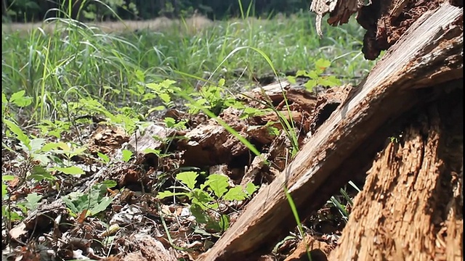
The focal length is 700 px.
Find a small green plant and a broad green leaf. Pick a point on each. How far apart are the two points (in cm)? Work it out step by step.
Small green plant: pixel (208, 197), depth ≈ 130.7 cm
Broad green leaf: pixel (169, 194), depth ≈ 127.0 cm
Offset across the image ≈ 7.0 cm
Depth offset = 130.7 − 127.0 = 3.7 cm
Straight-line distance = √(offset across the image² + depth offset²) = √(7.0² + 3.7²) = 7.9 cm
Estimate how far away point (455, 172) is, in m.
1.00
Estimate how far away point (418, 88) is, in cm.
104.1
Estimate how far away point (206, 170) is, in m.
1.57
